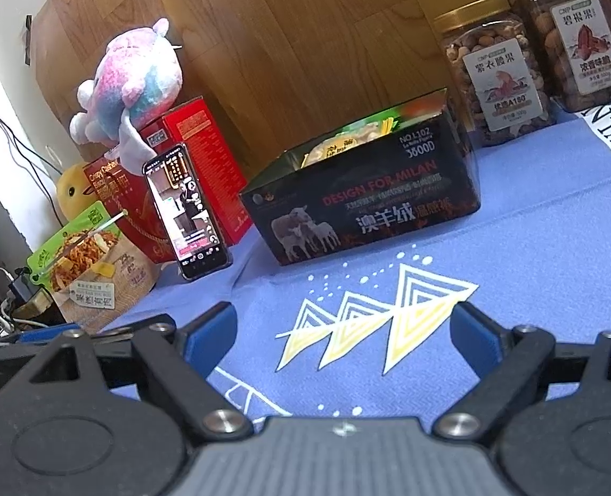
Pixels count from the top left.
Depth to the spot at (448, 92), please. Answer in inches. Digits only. 14.1
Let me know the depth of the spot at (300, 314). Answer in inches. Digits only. 12.2
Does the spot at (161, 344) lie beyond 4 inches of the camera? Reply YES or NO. NO
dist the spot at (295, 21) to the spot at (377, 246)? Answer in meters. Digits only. 0.337
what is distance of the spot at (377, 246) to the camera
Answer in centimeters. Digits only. 33.7
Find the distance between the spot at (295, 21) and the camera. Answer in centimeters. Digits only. 46.8
